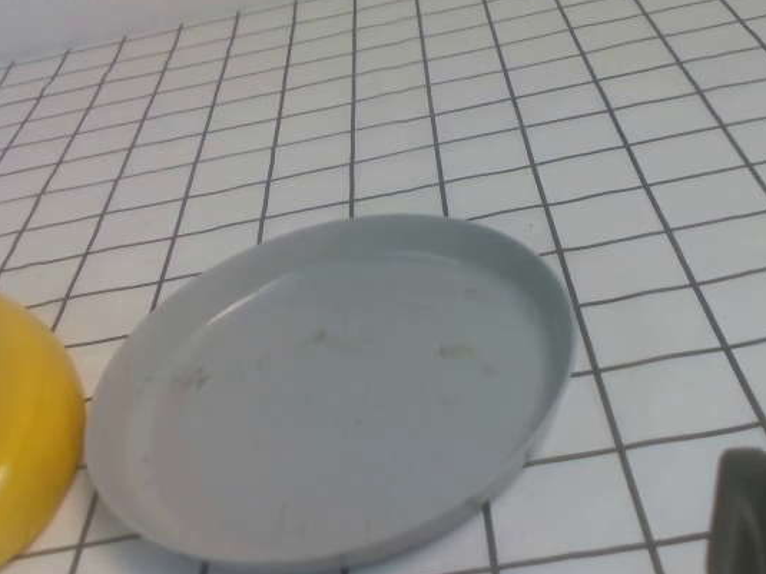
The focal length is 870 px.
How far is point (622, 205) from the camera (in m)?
0.410
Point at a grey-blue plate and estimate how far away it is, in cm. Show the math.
Location: (341, 387)
Endpoints: (90, 477), (574, 316)
Apparent size = √((574 − 90)² + (477 − 316)²) = 510 px
Actual size ≈ 18.6 cm
Distance = focal length × actual size ÷ apparent size = 870 × 18.6 ÷ 510 = 31.7 cm
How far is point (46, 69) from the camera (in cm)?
71.8
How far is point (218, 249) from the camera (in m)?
0.449
